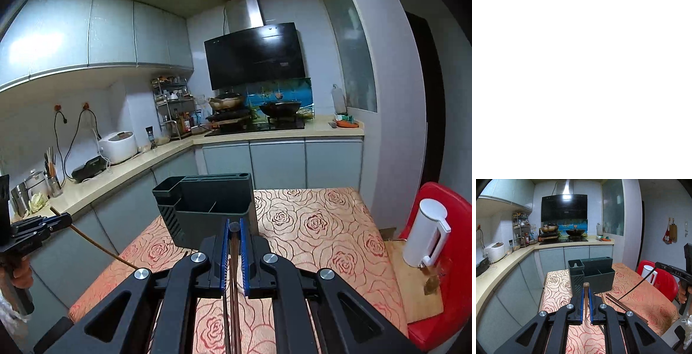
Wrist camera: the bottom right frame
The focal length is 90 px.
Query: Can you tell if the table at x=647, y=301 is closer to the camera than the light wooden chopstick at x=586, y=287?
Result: No.
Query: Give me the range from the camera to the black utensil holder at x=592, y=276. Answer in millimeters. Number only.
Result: 355
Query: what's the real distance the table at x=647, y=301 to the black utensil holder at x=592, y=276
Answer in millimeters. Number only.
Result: 323
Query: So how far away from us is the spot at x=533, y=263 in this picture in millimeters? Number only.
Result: 1036
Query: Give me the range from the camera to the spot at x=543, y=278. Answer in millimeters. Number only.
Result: 1271
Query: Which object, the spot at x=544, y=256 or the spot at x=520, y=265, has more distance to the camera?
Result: spot at x=544, y=256
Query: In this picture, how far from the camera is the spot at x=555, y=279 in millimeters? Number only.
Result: 527
